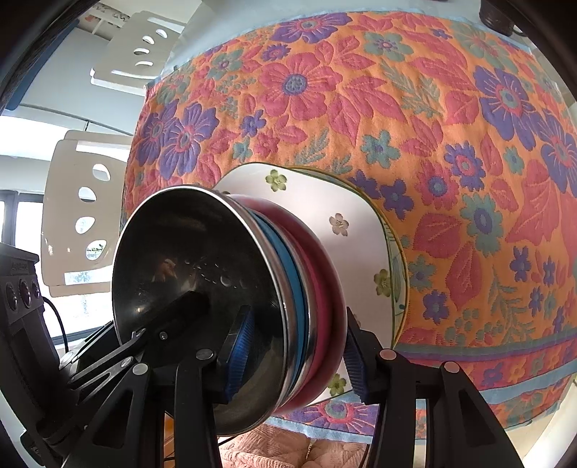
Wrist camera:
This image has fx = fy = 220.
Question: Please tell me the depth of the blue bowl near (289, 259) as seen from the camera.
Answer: That's 8.6 cm.

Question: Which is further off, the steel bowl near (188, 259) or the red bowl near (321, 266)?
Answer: I'd go with the steel bowl.

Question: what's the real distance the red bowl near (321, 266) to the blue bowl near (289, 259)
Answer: 2.0 cm or so.

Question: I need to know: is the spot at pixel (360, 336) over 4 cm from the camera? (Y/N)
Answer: Y

